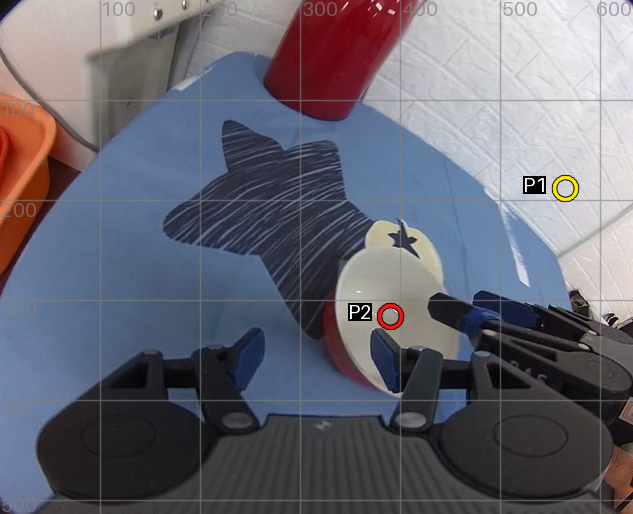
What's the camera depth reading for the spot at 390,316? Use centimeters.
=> 21.5
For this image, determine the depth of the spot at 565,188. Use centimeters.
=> 47.0
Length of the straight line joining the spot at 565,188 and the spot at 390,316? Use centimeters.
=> 57.0
